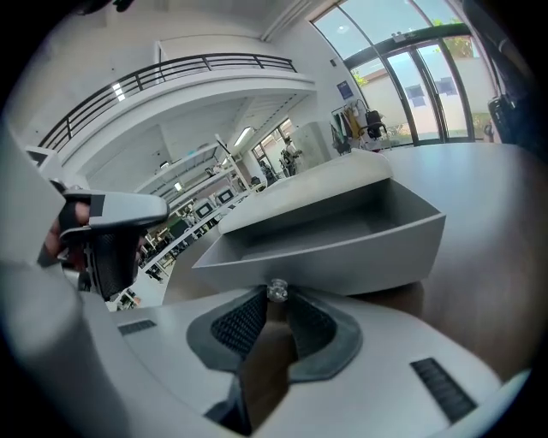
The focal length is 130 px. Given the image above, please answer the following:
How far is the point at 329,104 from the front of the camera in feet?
9.160

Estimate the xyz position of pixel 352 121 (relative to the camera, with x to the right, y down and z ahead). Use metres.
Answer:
(1.842, -2.410, 2.458)

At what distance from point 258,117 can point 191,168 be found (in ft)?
10.385

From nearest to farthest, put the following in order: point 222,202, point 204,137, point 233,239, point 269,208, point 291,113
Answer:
point 269,208, point 233,239, point 222,202, point 204,137, point 291,113

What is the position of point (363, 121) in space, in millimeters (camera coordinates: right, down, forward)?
(2140, -2417, 2403)

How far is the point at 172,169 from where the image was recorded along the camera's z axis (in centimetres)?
138.8

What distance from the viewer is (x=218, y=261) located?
17.7 cm

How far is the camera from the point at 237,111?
104.50 inches

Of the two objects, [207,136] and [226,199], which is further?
[207,136]

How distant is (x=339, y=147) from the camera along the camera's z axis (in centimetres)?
321.7

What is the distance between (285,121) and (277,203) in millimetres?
5480

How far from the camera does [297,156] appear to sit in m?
3.774

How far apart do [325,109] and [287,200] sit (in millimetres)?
4440

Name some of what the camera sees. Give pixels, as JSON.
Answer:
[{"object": "drawer", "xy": [343, 244]}]

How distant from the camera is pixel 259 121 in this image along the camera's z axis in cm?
394.4

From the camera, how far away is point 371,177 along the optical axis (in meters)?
0.102

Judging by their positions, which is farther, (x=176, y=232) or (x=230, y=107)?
(x=230, y=107)

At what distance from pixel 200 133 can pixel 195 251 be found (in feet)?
11.609
